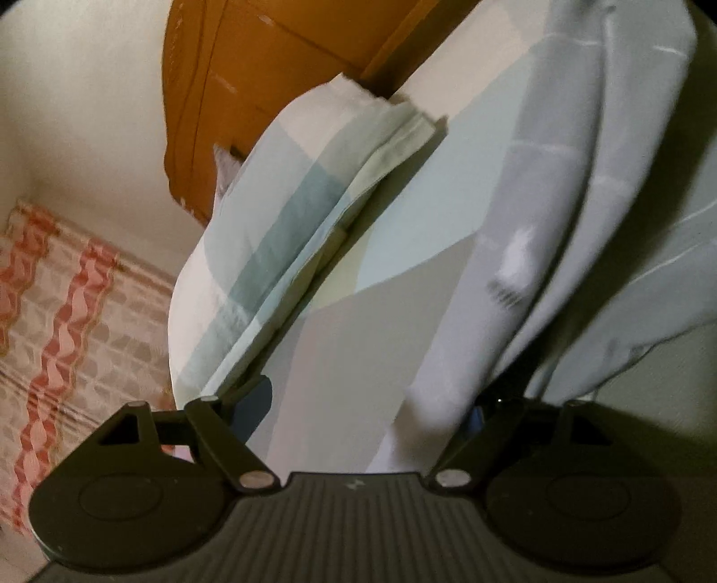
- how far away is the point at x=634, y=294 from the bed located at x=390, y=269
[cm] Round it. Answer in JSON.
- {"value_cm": 21}
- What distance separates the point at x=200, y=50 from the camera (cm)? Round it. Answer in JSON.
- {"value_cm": 66}
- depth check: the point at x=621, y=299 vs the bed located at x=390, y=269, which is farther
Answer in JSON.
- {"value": "bed located at x=390, y=269"}
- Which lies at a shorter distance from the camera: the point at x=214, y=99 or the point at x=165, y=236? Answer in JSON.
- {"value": "point at x=214, y=99"}
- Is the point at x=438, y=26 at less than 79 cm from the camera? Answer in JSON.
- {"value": true}
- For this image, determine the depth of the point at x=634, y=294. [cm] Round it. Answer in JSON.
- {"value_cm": 9}
